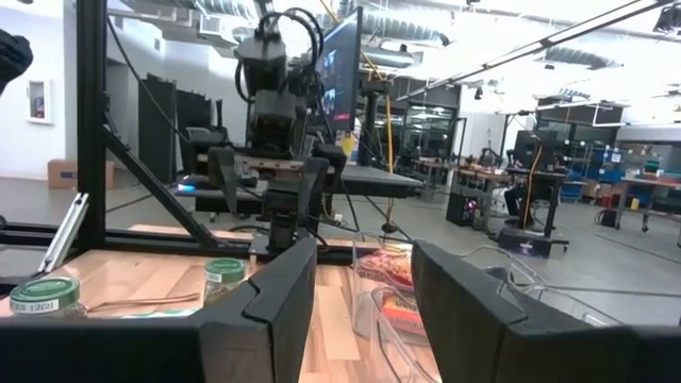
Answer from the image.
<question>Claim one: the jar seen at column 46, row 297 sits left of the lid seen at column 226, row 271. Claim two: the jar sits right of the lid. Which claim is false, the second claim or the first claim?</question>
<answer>the second claim</answer>
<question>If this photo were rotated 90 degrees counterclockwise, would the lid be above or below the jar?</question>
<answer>above</answer>
